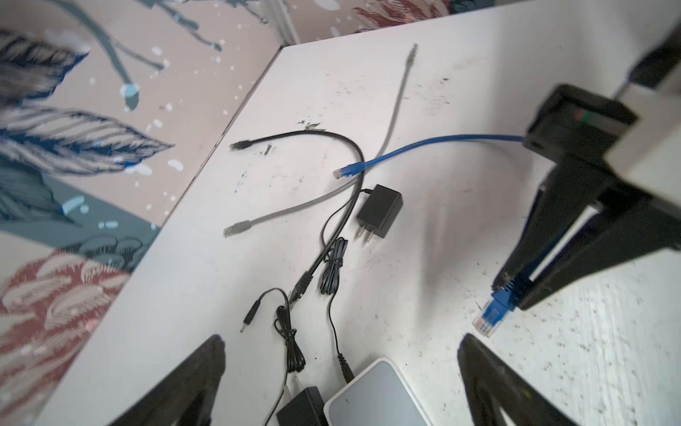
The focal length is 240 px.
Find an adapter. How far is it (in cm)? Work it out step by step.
Pixel: (377, 215)
Edge pixels: (364, 202), (394, 219)
Apparent size = √((394 − 364)² + (219 − 202)²) = 34 px
Actual size ≈ 3.9 cm
Distance = focal length × actual size ÷ apparent size = 240 × 3.9 ÷ 34 = 27.5 cm
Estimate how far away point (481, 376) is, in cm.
7.9
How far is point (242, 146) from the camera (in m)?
0.464
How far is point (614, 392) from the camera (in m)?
0.169
